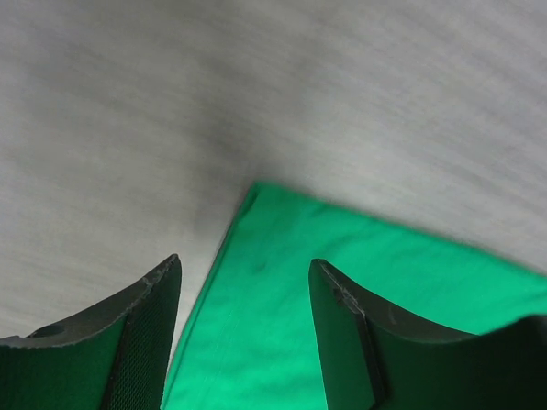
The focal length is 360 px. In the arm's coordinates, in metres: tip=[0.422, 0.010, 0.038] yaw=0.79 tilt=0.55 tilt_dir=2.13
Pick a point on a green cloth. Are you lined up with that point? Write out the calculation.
Green cloth: at (246, 379)
Going straight down, the gripper lands at: (241, 243)
Gap right in the image ≈ 0.002 m
Gap up in the image ≈ -0.085 m
Image right, in the arm's axes = (cos(yaw), sin(yaw)) = (cos(0.79), sin(0.79)) = (0.704, 0.710)
Image up, in the arm's axes = (-sin(yaw), cos(yaw)) = (-0.710, 0.704)
Move = gap right × image right + gap up × image up = 0.002 × (0.704, 0.710) + (-0.085) × (-0.710, 0.704) = (0.062, -0.058) m
Goal = tip + move = (0.422, 0.010) + (0.062, -0.058) = (0.484, -0.048) m
Distance to move = √(0.062² + (-0.058)²) = 0.085 m
Lined up (within 0.02 m)? 0.085 ≥ 0.02, so no
